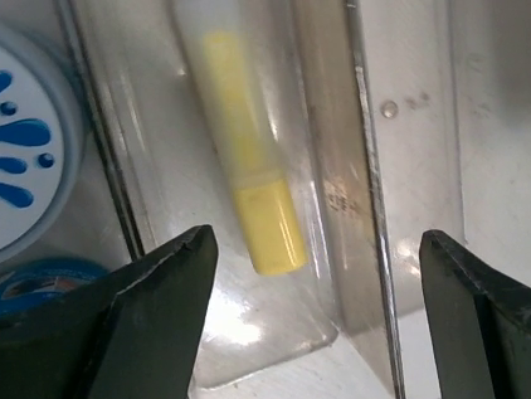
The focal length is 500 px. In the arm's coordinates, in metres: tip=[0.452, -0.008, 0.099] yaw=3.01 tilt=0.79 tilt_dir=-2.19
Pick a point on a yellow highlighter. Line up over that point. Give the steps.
Yellow highlighter: pixel (240, 166)
Going straight down, the gripper lands at: (258, 195)
Error right in the image ≈ -0.006 m
Error up in the image ≈ 0.011 m
Image right, in the arm's axes = (cos(yaw), sin(yaw)) = (cos(3.01), sin(3.01)) = (-0.991, 0.131)
Image up, in the arm's axes = (-sin(yaw), cos(yaw)) = (-0.131, -0.991)
Move = error right * image right + error up * image up = -0.006 * (-0.991, 0.131) + 0.011 * (-0.131, -0.991) = (0.005, -0.012) m
Goal = tip + move = (0.452, -0.008) + (0.005, -0.012) = (0.457, -0.020) m
Distance to move = sqrt(0.005^2 + (-0.012)^2) = 0.013 m
Lined up before moving (within 0.02 m)? 0.013 < 0.02, so yes
